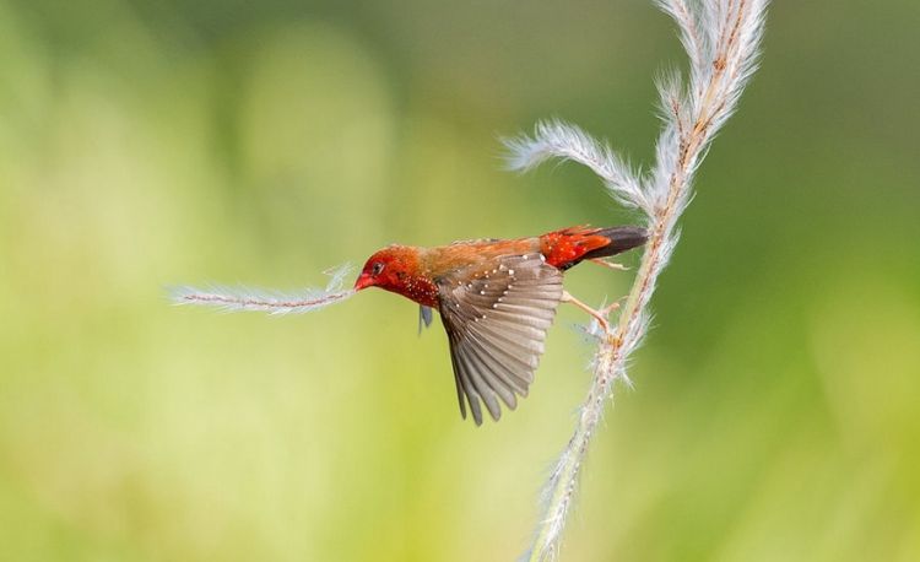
Determine the physical width of the bird at (x=494, y=300). (Unit: centimeters)
5.5 centimeters.
